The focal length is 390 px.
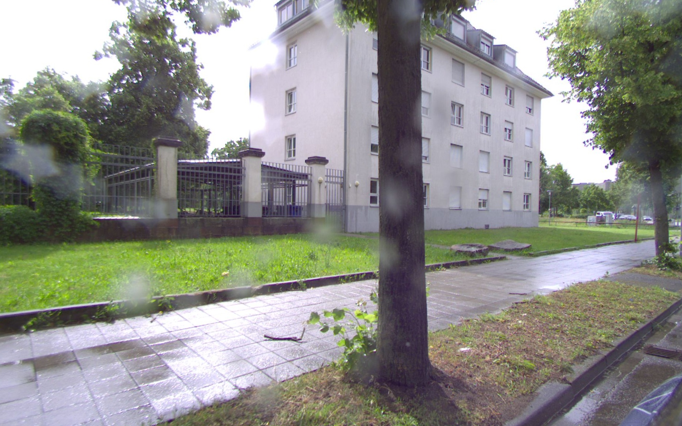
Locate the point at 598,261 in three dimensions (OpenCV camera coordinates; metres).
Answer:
(7.48, 1.37, 11.41)

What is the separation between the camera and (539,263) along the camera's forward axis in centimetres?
1064

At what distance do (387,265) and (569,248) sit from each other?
9.31m

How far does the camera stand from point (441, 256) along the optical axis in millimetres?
10802

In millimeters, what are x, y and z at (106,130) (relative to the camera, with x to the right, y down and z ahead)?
(-17138, -5774, 28039)

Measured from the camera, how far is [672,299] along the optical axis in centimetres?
659

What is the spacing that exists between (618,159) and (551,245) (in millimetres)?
4367

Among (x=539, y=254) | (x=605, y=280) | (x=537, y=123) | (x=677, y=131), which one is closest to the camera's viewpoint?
(x=605, y=280)

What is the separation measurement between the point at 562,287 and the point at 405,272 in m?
2.95

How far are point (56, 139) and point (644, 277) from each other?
15.7 metres

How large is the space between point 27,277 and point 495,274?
29.7ft

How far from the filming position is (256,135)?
2650 cm

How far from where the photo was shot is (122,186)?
22159mm

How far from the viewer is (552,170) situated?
67.1 meters

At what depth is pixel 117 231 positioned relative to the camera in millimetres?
12596

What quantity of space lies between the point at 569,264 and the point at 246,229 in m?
11.3

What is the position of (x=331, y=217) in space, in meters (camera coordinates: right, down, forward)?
(-0.49, 0.23, 19.90)

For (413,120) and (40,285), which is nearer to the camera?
(413,120)

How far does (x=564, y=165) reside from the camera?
257ft

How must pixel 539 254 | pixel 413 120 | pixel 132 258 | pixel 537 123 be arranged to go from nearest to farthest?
1. pixel 413 120
2. pixel 132 258
3. pixel 539 254
4. pixel 537 123

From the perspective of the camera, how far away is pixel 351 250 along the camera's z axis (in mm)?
11549

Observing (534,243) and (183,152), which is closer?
(534,243)
